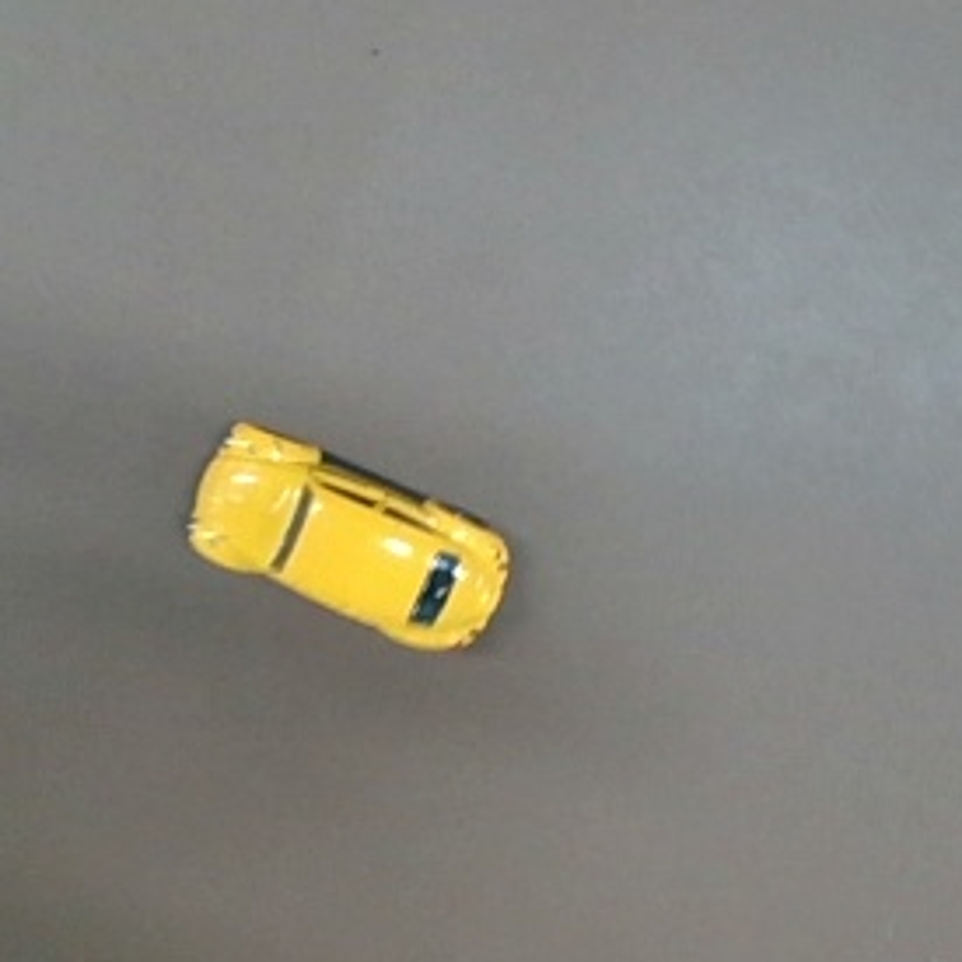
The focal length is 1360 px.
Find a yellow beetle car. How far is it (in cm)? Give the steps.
Location: (362, 543)
Opposite edges: (204, 479), (497, 604)
Size in the image = sqrt((497 - 204)**2 + (604 - 479)**2) = 319 px
True size ~ 10.5 cm
Depth = focal length * true size / size in the image = 1360 * 10.5 / 319 = 44.8 cm
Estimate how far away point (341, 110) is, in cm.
46.1
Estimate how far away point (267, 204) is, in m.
0.466
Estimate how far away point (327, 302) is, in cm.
47.0
